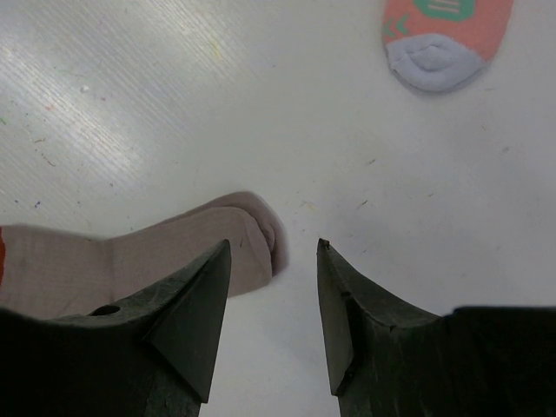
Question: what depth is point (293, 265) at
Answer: Maybe 30.3cm.

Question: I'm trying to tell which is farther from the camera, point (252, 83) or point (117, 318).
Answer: I'd go with point (252, 83).

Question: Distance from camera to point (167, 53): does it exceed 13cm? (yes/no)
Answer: Yes.

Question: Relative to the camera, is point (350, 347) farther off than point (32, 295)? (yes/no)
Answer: No.

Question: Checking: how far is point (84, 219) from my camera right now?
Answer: I'd estimate 28.2cm.

